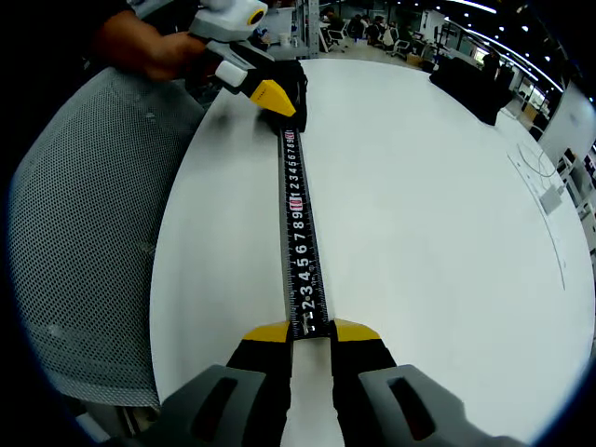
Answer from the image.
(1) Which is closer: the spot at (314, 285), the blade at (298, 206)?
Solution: The spot at (314, 285)
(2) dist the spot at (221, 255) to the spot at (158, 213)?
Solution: Around 12.7 cm
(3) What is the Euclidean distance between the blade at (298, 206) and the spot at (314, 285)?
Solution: Around 6.5 cm
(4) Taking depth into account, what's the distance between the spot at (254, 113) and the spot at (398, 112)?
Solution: Around 22.7 cm
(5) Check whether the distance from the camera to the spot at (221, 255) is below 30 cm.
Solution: Yes
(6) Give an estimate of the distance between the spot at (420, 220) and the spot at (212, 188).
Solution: Around 20.7 cm
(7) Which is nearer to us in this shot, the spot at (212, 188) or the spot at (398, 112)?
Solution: The spot at (212, 188)
